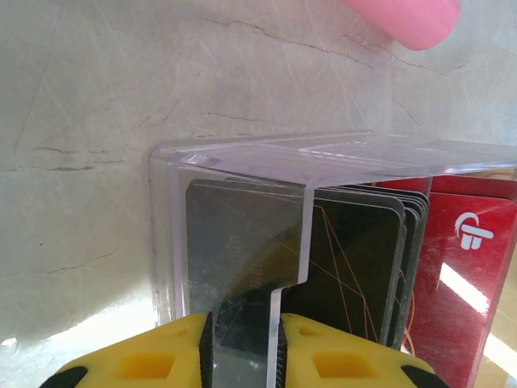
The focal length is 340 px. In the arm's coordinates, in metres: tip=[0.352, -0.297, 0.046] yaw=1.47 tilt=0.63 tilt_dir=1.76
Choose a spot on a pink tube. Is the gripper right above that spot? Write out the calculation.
Pink tube: pixel (406, 17)
Going straight down, the gripper lands at: (242, 331)
Error right in the picture ≈ 0.068 m
Error up in the picture ≈ 0.088 m
Picture right, in the arm's axes = (cos(yaw), sin(yaw)) = (cos(1.47), sin(1.47)) = (0.101, 0.995)
Picture up, in the arm's axes = (-sin(yaw), cos(yaw)) = (-0.995, 0.101)
Move = error right · picture right + error up · picture up = 0.068 · (0.101, 0.995) + 0.088 · (-0.995, 0.101) = (-0.081, 0.077) m
Target = tip + move = (0.352, -0.297) + (-0.081, 0.077) = (0.271, -0.220) m
Distance to move = √((-0.081)² + 0.077²) = 0.112 m
Lined up (within 0.02 m)? 0.112 ≥ 0.02, so no
